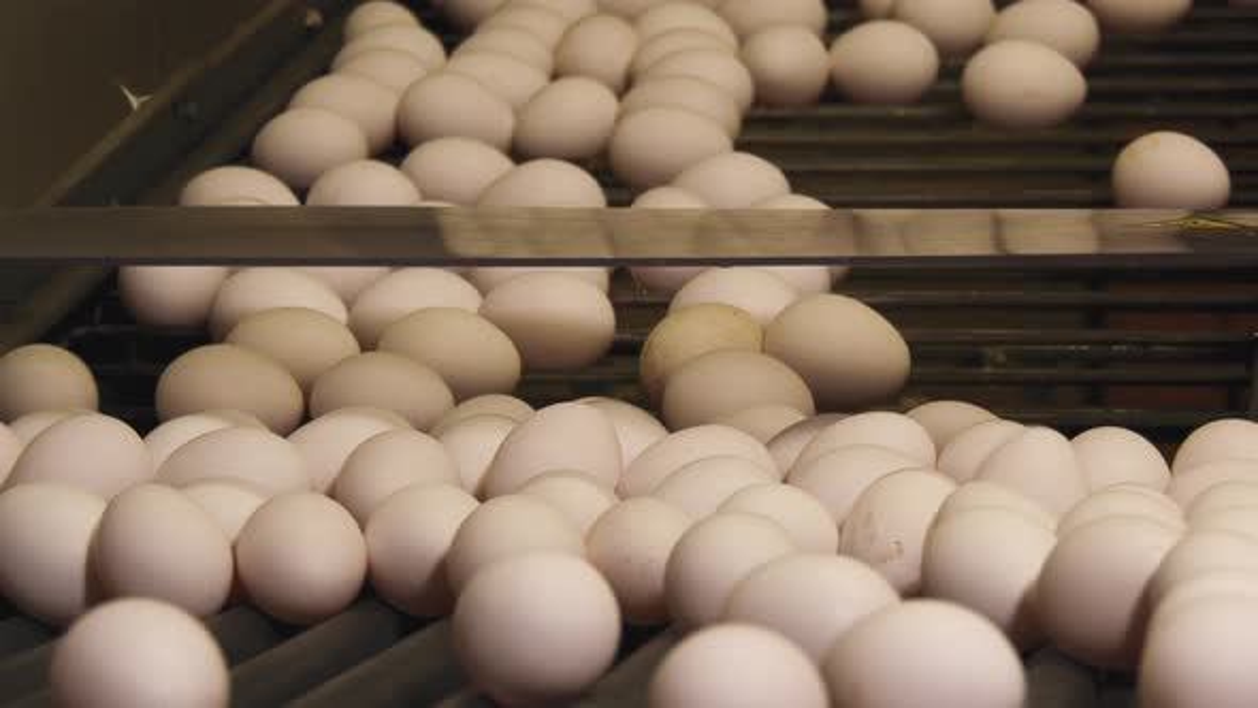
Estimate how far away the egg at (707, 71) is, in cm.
143.2
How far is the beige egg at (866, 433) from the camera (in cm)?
105.2
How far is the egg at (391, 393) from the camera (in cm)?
115.6
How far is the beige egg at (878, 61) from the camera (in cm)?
142.9
